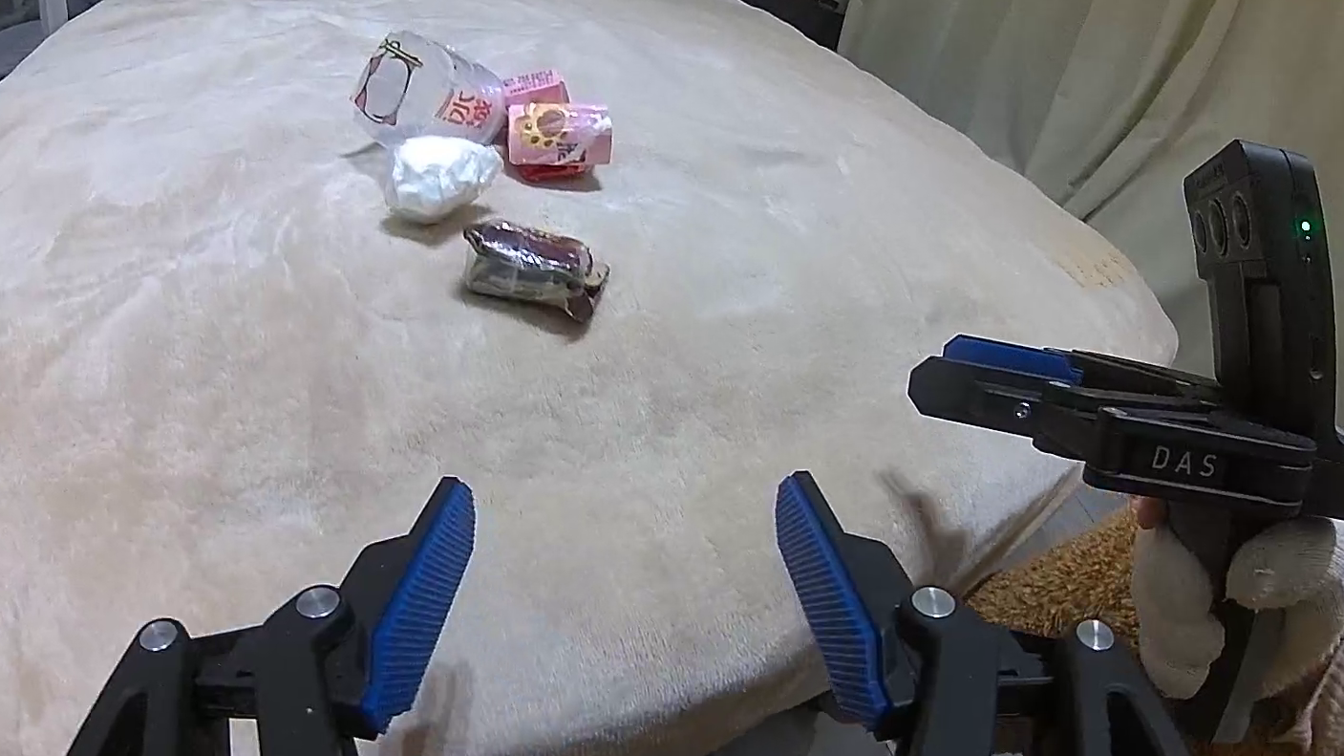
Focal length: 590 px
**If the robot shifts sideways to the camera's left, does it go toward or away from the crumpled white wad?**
toward

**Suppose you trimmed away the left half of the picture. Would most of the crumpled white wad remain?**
no

